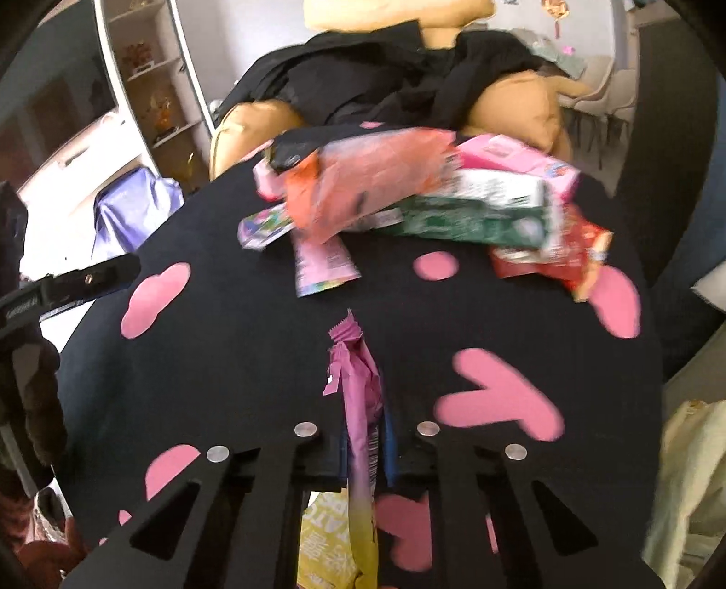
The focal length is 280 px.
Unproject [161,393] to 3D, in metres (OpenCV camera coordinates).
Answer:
(-0.139, 0.067, 0.151)

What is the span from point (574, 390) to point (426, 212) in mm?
154

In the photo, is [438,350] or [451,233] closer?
[438,350]

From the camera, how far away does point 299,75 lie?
17.11 inches

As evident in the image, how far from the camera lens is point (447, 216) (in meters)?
0.187

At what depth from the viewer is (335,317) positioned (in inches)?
7.03

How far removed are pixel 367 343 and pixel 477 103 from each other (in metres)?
0.476

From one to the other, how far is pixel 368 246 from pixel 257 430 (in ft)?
0.501

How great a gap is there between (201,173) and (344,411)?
205.6 centimetres

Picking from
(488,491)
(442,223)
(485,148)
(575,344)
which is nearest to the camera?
(488,491)

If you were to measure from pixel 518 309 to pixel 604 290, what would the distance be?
9.1 centimetres

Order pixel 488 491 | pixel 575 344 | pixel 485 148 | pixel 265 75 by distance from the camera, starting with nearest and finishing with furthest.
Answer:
1. pixel 488 491
2. pixel 575 344
3. pixel 485 148
4. pixel 265 75

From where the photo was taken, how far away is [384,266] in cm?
20.3

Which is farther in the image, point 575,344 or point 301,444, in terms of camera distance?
point 575,344

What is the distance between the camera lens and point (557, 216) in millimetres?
159

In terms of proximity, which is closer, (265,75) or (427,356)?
(427,356)

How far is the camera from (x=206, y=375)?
0.159 metres

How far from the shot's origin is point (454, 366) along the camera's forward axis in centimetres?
14.9

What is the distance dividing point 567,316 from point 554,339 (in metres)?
0.024

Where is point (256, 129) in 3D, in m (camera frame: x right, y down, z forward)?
(-0.226, -0.354, 0.504)

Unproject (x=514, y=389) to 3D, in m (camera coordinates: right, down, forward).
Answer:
(0.083, 0.052, 0.135)

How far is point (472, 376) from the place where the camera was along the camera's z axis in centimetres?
14.3

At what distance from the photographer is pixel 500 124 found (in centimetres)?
36.7
